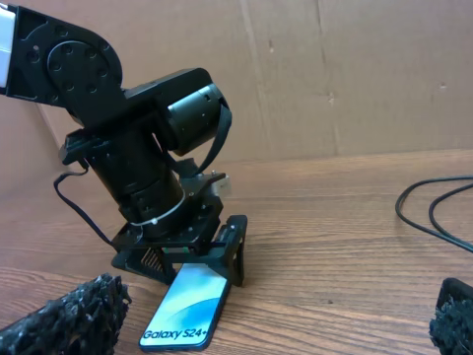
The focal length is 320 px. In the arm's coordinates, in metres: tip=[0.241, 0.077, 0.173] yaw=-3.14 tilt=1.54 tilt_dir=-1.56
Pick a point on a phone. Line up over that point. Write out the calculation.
Phone: at (180, 328)
Going straight down, the gripper lands: below the image
Gap right in the image: about -0.142 m
Gap up in the image: about 0.147 m
Image right, in the arm's axes = (cos(yaw), sin(yaw)) = (cos(-3.14), sin(-3.14)) = (-1.000, -0.002)
Image up, in the arm's axes = (-sin(yaw), cos(yaw)) = (0.002, -1.000)
Move = gap right * image right + gap up * image up = -0.142 * (-1.000, -0.002) + 0.147 * (0.002, -1.000) = (0.142, -0.147) m
Goal = tip + move = (0.241, 0.077) + (0.142, -0.147) = (0.383, -0.070) m
Distance to move = sqrt(0.142^2 + (-0.147)^2) = 0.204 m
Lined up already (within 0.02 m)? 0.204 >= 0.02, so no
